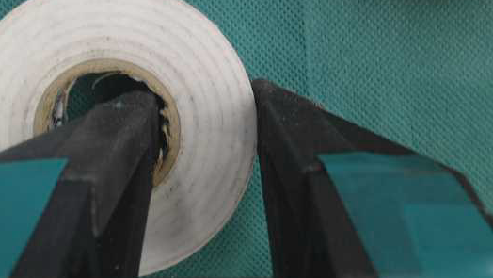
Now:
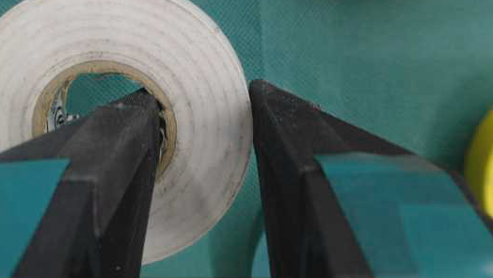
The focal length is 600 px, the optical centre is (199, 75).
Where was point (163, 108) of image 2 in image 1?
moved
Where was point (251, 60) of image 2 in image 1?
[291, 82]
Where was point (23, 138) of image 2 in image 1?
moved
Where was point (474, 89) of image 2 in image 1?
out of view
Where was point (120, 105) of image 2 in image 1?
on the gripper
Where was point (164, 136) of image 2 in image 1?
moved
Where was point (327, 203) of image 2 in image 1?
on the gripper
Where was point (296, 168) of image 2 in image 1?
on the gripper
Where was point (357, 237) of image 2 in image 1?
on the gripper
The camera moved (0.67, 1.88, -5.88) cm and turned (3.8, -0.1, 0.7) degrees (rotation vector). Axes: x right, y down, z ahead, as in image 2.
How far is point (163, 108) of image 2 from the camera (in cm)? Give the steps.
Same point in image 1: it moved, so can't triangulate
Depth ≈ 14.1 cm
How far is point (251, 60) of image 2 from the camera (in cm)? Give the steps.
Same point in image 1: (291, 82)
Lens distortion: small
Without the rotation = (291, 82) rotated by (-3.8, 0.1, -0.7) degrees = (293, 121)
Disparity in y = 121 - 60 = 61 px
Pixels from centre = 121 - 75 = 46 px
Depth = (focal length * move down - pixels from centre * move ahead) / disparity = (600 * 1.88 - 46 * (-5.88)) / 61 = (1128 - (-270.48)) / 61 = 1398.48 / 61 = 22.9 cm
